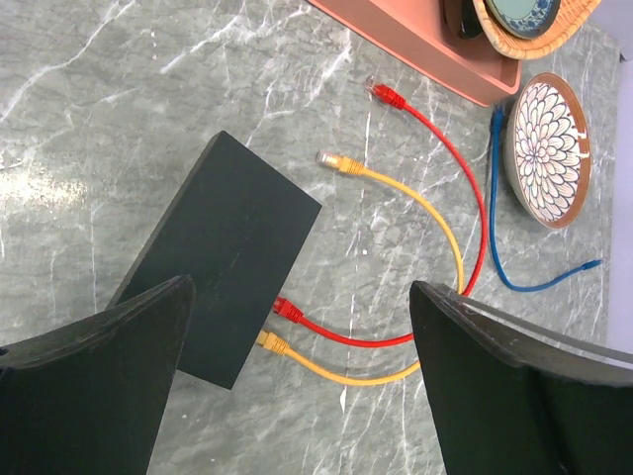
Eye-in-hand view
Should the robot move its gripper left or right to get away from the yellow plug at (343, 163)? left
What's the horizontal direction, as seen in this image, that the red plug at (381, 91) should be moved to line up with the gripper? left
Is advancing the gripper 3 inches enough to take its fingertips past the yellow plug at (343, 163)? no
